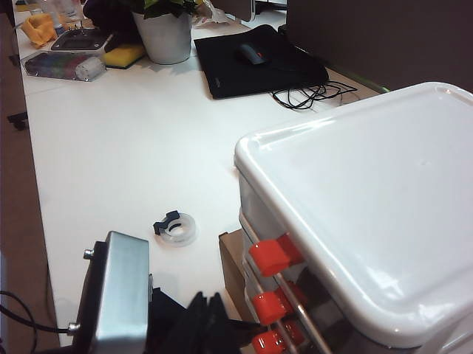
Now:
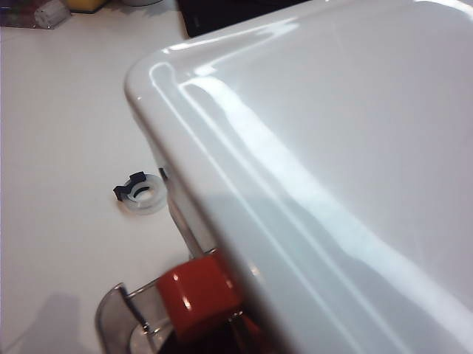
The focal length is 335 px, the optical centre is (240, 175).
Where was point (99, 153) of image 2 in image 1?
[137, 193]
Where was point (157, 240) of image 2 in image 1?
[190, 269]
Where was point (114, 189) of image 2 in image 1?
[154, 225]
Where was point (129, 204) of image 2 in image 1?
[165, 237]
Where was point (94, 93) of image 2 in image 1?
[130, 140]
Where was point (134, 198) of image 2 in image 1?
[169, 232]
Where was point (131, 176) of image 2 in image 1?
[167, 214]
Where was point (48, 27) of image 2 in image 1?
[86, 80]
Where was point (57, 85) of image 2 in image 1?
[98, 132]
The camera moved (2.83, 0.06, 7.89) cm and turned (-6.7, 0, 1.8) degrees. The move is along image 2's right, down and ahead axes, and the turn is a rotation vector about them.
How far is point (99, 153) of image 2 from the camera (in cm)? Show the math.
Same point in image 1: (137, 193)
Lens distortion: small
Without the rotation = (137, 193) rotated by (6.7, 0, -1.8) degrees = (137, 157)
Shift in x = 137 - 99 = 38 px
Pixels from centre = 137 - 240 = -103 px
Depth = (focal length * move right - pixels from centre * move ahead) / shift = (335 * 2.83 - (-103) * 7.89) / 38 = (948.05 - (-812.67)) / 38 = 1760.72 / 38 = 46.3 cm
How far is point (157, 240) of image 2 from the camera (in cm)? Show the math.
Same point in image 1: (190, 269)
Lens distortion: small
Without the rotation = (190, 269) rotated by (6.7, 0, -1.8) degrees = (194, 229)
Shift in x = 194 - 157 = 37 px
Pixels from centre = 194 - 240 = -46 px
Depth = (focal length * move right - pixels from centre * move ahead) / shift = (335 * 2.83 - (-46) * 7.89) / 37 = (948.05 - (-362.94)) / 37 = 1310.99 / 37 = 35.4 cm
